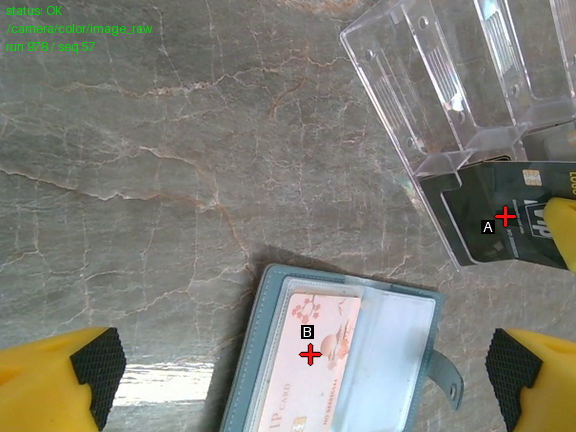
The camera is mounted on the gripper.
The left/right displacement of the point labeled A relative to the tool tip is 125 mm to the right.
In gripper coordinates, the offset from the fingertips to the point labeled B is 3 mm to the right, 87 mm down and 78 mm forward.
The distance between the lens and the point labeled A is 233 mm.
